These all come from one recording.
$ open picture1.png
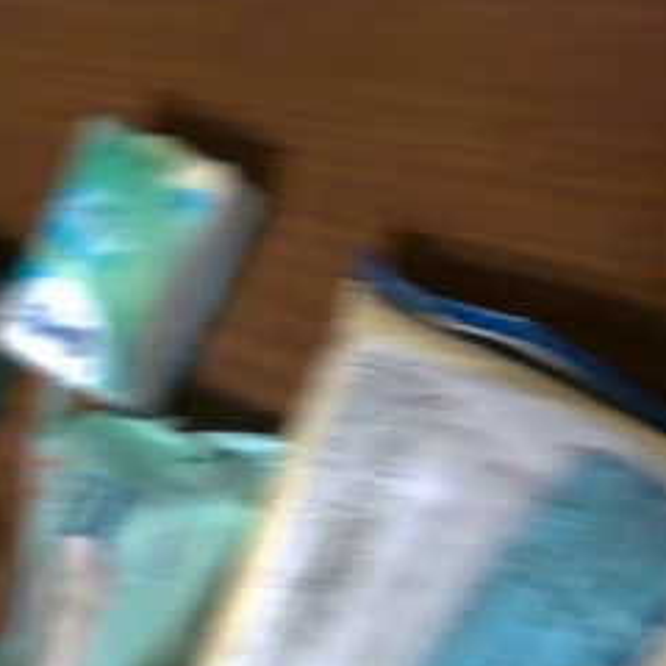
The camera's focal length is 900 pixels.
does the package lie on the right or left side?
left
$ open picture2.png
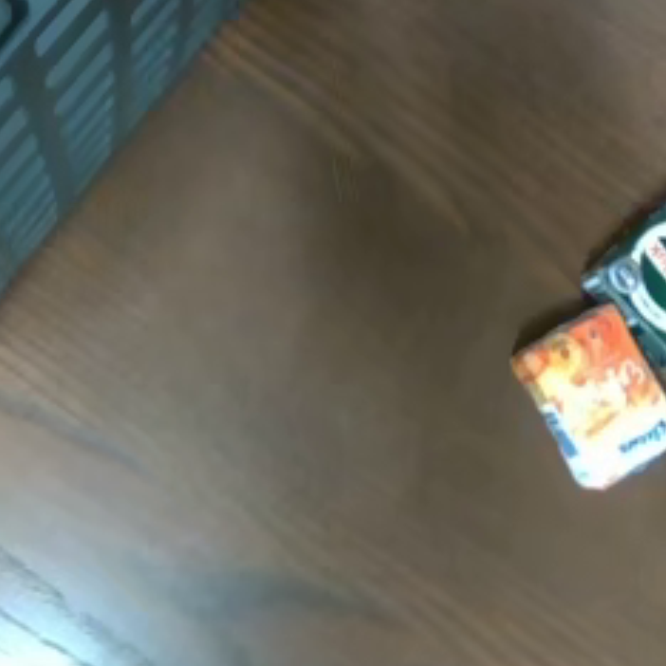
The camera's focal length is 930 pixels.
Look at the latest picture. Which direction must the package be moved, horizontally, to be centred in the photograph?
left
